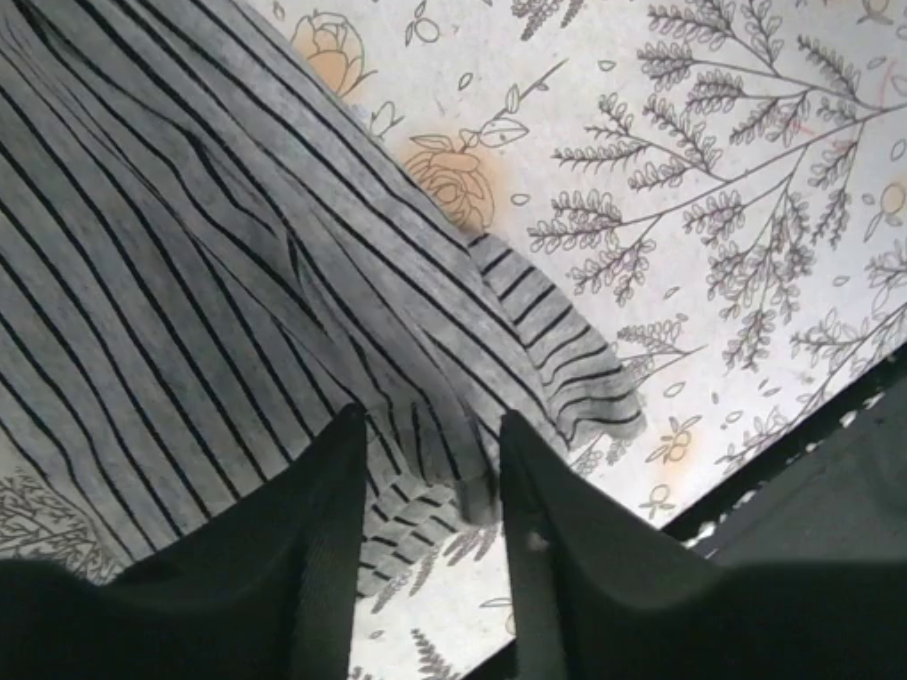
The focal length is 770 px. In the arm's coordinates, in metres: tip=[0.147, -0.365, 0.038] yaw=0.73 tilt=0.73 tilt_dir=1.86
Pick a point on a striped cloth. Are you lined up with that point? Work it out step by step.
Striped cloth: pixel (41, 139)
Where the gripper would land if lowered vertically: (396, 384)
Gap right in the image ≈ -0.068 m
Gap up in the image ≈ 0.053 m
Image right, in the arm's axes = (cos(yaw), sin(yaw)) = (cos(0.73), sin(0.73)) = (0.745, 0.667)
Image up, in the arm's axes = (-sin(yaw), cos(yaw)) = (-0.667, 0.745)
Move = gap right * image right + gap up * image up = -0.068 * (0.745, 0.667) + 0.053 * (-0.667, 0.745) = (-0.086, -0.006) m
Target = tip + move = (0.147, -0.365) + (-0.086, -0.006) = (0.061, -0.371) m
Length of the move = sqrt((-0.086)^2 + (-0.006)^2) = 0.086 m
Lined up (within 0.02 m)? 0.086 >= 0.02, so no
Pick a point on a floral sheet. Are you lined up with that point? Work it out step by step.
Floral sheet: pixel (770, 98)
Where the gripper would land if lowered vertically: (396, 384)
Gap right in the image ≈ 0.103 m
Gap up in the image ≈ 0.065 m
Image right, in the arm's axes = (cos(yaw), sin(yaw)) = (cos(0.73), sin(0.73)) = (0.745, 0.667)
Image up, in the arm's axes = (-sin(yaw), cos(yaw)) = (-0.667, 0.745)
Move = gap right * image right + gap up * image up = 0.103 * (0.745, 0.667) + 0.065 * (-0.667, 0.745) = (0.033, 0.117) m
Target = tip + move = (0.147, -0.365) + (0.033, 0.117) = (0.180, -0.248) m
Length of the move = sqrt(0.033^2 + 0.117^2) = 0.122 m
Lined up (within 0.02 m)? 0.122 >= 0.02, so no
